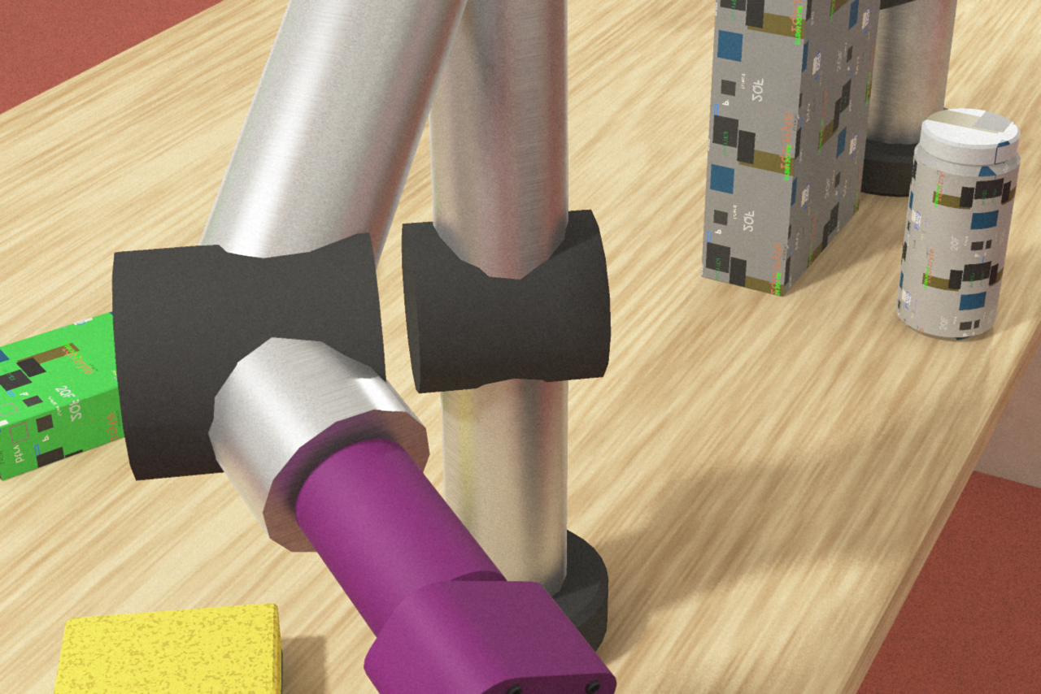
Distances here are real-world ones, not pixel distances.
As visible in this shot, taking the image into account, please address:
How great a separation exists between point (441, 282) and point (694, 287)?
48.8 centimetres

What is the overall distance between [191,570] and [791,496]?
0.35 meters

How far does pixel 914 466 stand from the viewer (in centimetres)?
104.2

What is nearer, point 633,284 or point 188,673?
point 188,673

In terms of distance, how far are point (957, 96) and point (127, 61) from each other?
762 mm

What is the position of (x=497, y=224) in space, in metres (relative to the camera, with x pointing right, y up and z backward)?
(-0.010, 0.054, -0.766)

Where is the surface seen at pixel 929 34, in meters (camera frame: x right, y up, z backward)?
(0.312, 0.238, -1.317)

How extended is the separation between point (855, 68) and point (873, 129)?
0.13 metres

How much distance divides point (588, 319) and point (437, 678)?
32.0 cm

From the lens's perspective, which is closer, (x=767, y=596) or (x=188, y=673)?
(x=188, y=673)

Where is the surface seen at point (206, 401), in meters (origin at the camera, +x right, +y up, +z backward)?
(-0.104, -0.018, -0.572)

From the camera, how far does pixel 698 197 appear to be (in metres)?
1.36

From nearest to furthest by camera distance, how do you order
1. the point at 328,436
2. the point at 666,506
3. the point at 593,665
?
the point at 593,665
the point at 328,436
the point at 666,506

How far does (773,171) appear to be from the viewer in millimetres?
1179

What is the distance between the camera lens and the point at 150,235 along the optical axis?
131.1 centimetres

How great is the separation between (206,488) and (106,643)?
184 millimetres

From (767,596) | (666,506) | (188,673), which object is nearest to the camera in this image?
(188,673)

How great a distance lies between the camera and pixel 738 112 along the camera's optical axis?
1.17 metres

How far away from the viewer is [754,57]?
3.762ft

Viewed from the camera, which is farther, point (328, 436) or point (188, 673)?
point (188, 673)

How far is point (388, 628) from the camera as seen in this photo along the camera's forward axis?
0.50m

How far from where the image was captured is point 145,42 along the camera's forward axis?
1.66 metres

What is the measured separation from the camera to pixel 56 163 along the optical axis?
1.42 meters
